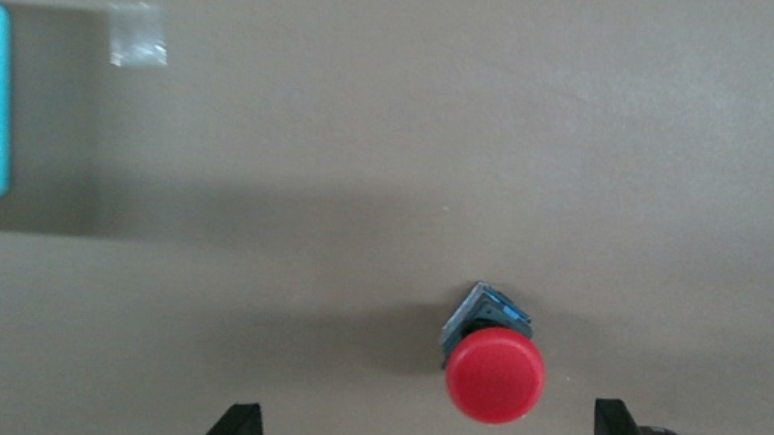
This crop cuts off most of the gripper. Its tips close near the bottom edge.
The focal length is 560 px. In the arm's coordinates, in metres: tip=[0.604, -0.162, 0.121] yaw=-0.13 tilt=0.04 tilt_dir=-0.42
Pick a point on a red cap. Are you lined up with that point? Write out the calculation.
Red cap: pixel (494, 374)
Spot straight below the gripper: (437, 298)
Offset right in the image ≈ 0.023 m
Offset up in the image ≈ -0.010 m
Image right, in the arm's axes = (cos(yaw), sin(yaw)) = (cos(-0.13), sin(-0.13)) = (0.992, -0.130)
Image up, in the arm's axes = (-sin(yaw), cos(yaw)) = (0.130, 0.992)
Move = offset right × image right + offset up × image up = 0.023 × (0.992, -0.130) + (-0.010) × (0.130, 0.992) = (0.022, -0.013) m
New position = tip + move = (0.604, -0.162) + (0.022, -0.013) = (0.626, -0.175) m
Length of the move = √(0.022² + (-0.013)²) = 0.026 m
Lined up (within 0.02 m)? 0.026 ≥ 0.02, so no
